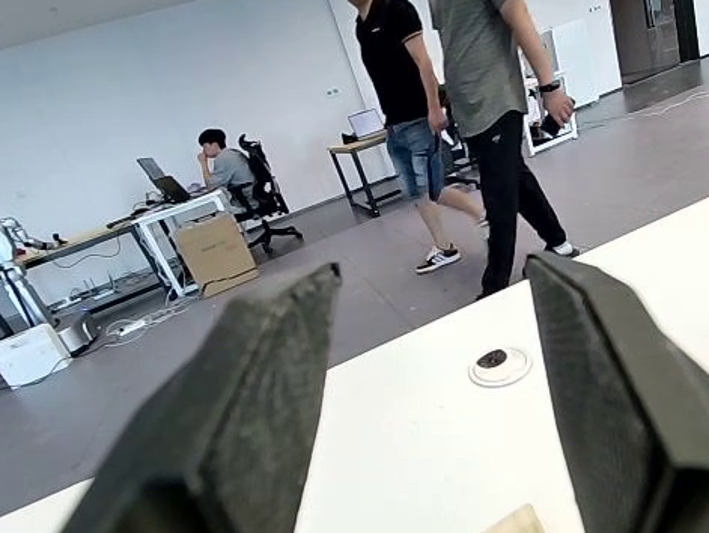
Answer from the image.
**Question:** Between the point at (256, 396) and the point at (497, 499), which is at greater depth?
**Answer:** the point at (497, 499)

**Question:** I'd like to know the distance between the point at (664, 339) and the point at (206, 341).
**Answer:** 2.6 inches

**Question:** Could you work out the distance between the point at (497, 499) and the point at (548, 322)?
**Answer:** 10.6 inches

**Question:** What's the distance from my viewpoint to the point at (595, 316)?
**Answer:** 2.5 inches

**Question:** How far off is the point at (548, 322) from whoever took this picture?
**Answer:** 3.3 inches

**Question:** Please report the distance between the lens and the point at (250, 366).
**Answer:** 2.6 inches

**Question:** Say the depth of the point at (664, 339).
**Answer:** 2.3 inches

